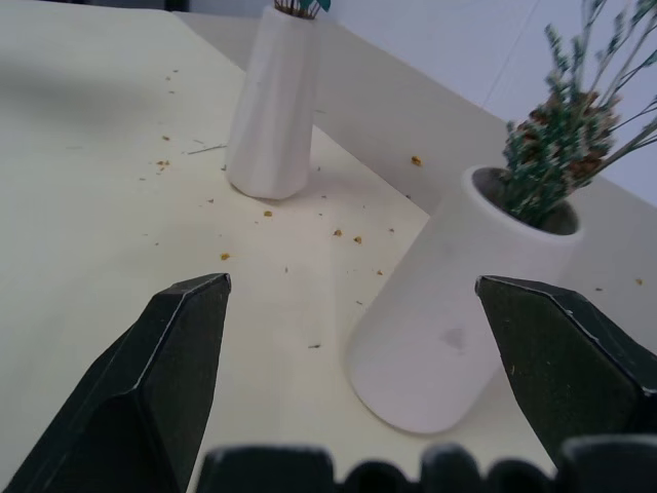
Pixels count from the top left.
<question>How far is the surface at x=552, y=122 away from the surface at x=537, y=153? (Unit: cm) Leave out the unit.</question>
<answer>1.3</answer>
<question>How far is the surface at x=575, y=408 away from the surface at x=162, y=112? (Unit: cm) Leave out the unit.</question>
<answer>45.3</answer>
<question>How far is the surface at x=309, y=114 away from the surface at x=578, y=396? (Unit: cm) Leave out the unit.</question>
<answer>29.8</answer>
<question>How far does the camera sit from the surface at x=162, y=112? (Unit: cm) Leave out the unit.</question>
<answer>43.0</answer>
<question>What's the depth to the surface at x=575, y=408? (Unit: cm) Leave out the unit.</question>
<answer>7.0</answer>
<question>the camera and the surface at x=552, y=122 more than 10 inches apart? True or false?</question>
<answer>false</answer>
